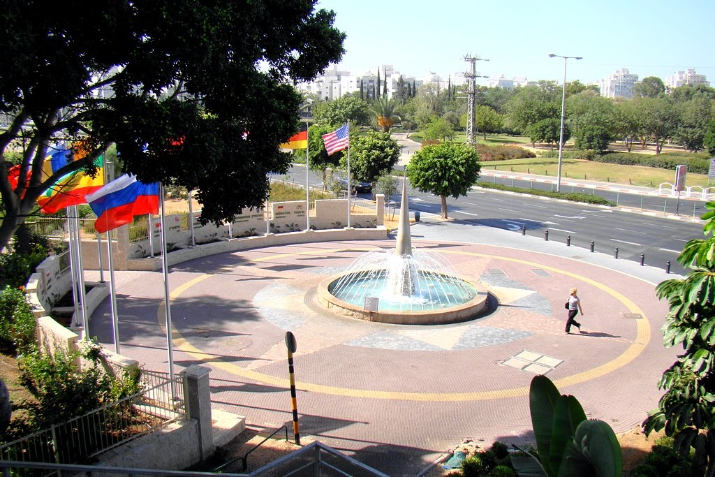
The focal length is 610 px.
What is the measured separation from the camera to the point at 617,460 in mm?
5547

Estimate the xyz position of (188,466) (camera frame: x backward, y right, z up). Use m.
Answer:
(-10.53, -2.92, -3.94)

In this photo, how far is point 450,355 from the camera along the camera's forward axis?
1602 centimetres

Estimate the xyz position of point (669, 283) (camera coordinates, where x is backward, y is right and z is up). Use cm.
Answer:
(-970, 499, -72)

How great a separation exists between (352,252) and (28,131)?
57.7 feet

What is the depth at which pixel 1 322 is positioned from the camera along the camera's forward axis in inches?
566

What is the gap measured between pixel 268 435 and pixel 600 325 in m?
11.4

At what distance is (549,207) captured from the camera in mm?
43656

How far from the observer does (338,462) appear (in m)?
10.5

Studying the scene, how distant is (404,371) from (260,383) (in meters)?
3.50

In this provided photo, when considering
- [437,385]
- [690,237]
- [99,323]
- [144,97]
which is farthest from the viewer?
[690,237]

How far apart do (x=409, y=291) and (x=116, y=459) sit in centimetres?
1251

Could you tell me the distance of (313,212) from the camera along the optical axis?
3195cm

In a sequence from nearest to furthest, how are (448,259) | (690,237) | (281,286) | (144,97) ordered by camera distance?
(144,97), (281,286), (448,259), (690,237)

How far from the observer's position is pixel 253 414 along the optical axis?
502 inches

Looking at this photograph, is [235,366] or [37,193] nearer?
[37,193]

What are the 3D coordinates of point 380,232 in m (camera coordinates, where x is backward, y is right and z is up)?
(-30.97, 1.16, 0.28)

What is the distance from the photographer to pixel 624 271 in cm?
2534

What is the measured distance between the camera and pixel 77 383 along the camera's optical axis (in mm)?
9297

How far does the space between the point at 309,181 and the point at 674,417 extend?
164ft

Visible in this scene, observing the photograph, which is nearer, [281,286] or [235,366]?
[235,366]

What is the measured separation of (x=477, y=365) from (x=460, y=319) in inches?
130

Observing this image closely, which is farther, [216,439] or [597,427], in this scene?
[216,439]
